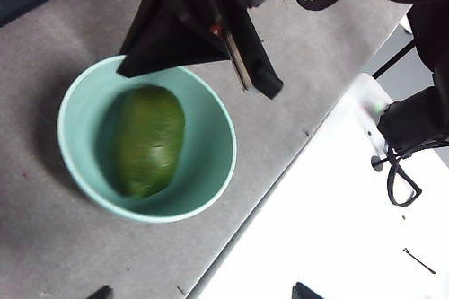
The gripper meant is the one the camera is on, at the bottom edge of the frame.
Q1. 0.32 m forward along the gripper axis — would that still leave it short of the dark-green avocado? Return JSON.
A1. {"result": false}

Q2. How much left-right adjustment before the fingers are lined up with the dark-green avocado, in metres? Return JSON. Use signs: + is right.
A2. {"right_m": -0.04}

